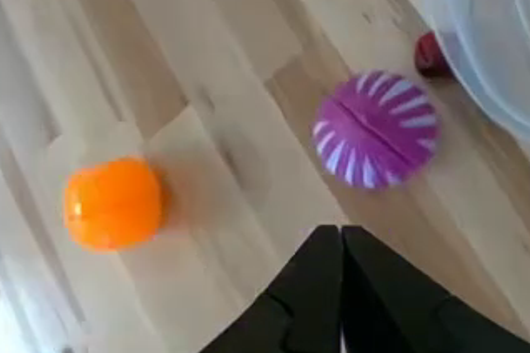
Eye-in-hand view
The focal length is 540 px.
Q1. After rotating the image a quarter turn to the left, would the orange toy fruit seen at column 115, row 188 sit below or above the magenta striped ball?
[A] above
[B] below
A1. B

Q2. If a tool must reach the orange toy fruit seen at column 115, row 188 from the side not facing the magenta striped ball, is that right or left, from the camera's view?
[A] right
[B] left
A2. B

